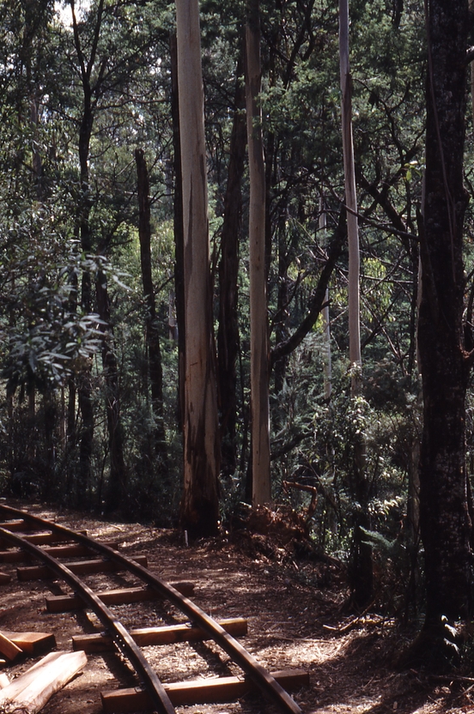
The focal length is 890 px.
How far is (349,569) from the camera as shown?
26.9ft

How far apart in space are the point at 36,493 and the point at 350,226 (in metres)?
8.91

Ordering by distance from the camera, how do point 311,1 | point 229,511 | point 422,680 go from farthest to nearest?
point 311,1 > point 229,511 > point 422,680

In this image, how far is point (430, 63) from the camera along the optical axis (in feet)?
19.7

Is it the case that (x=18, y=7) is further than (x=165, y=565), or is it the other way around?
(x=18, y=7)

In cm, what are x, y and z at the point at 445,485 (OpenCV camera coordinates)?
(147, 90, 641)

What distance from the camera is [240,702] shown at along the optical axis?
19.6 ft

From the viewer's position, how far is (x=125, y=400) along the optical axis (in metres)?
19.3

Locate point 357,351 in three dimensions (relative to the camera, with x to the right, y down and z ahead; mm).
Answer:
(2037, -102, 15100)

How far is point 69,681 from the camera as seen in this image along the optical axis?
662 centimetres

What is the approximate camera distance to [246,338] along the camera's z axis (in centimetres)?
2718

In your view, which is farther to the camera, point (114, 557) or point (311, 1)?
point (311, 1)

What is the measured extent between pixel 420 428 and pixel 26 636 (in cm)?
398

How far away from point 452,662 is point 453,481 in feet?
3.98

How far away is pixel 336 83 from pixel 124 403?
8222 mm

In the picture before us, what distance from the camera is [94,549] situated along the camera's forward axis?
1111 centimetres

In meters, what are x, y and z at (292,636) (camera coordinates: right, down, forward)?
(0.46, 2.31, 7.56)

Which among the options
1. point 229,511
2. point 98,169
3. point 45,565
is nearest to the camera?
point 45,565

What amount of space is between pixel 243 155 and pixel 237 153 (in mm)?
173

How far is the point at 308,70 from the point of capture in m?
15.4

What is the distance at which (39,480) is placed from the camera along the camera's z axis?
19497mm

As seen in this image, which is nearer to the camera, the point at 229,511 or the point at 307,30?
the point at 229,511

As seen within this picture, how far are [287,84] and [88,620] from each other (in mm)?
11701
